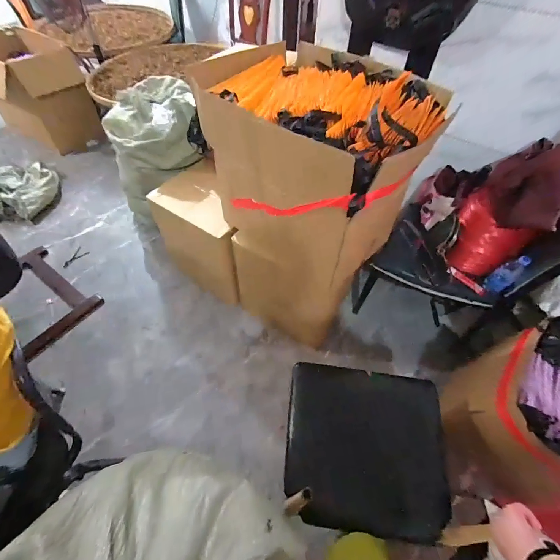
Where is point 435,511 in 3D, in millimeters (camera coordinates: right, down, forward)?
(424, 633, 824)

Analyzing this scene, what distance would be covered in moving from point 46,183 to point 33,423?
6.545ft

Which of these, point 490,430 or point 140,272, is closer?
point 490,430

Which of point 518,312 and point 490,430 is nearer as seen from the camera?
point 490,430

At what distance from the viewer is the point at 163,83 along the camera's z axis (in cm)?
170.2

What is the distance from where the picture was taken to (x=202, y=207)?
1.373 metres

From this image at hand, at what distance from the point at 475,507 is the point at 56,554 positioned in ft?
3.093

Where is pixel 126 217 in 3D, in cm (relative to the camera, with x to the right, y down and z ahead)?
(-116.2, -47.0, 228.3)

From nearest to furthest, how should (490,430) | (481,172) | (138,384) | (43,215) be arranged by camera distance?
(490,430) → (481,172) → (138,384) → (43,215)

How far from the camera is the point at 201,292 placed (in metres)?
1.720

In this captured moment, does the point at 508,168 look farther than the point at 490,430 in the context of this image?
Yes

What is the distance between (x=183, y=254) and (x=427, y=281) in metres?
1.249

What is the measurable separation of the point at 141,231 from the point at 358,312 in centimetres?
151.0

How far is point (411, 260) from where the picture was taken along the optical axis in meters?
1.422

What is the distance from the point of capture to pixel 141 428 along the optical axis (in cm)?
135.2

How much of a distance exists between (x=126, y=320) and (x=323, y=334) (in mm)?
1248

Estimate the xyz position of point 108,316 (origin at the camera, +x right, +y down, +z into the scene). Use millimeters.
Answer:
(-1039, 220, 1832)

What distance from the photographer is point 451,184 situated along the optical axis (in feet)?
4.539

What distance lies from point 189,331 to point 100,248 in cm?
103.0

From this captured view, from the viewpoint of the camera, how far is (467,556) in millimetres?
746

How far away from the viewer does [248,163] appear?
99.1 centimetres

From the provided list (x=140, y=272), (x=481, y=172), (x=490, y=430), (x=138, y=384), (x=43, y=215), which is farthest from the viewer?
(x=43, y=215)

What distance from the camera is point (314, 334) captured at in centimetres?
141.9
